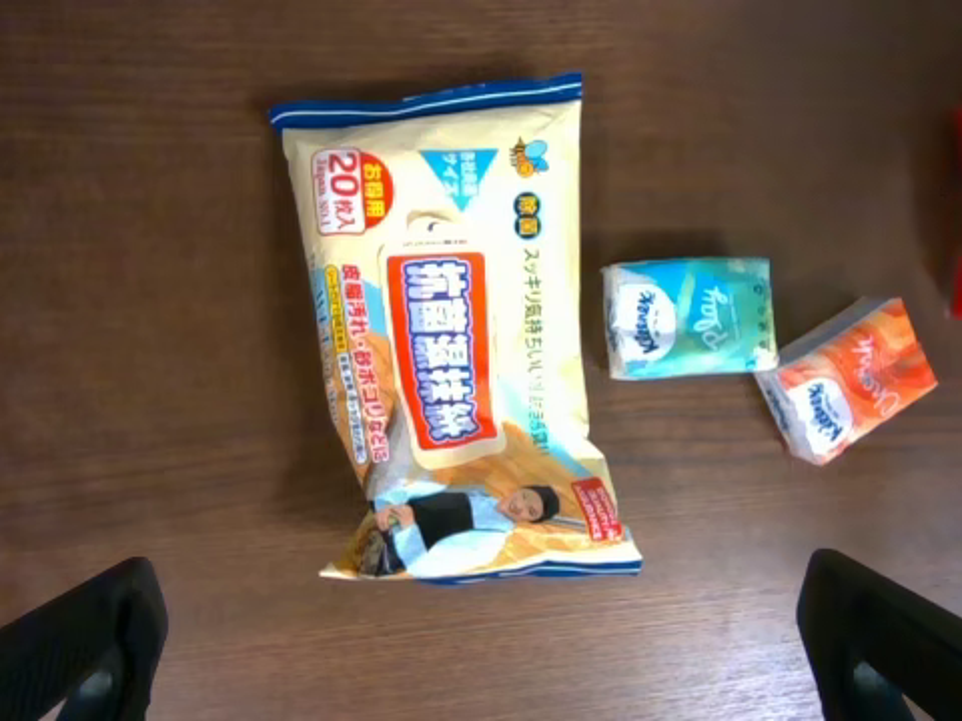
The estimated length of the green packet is 7.8 cm.
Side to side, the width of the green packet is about 5.3 cm.
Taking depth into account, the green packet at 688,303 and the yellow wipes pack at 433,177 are 12.7 cm apart.
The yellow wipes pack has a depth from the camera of 27.6 cm.
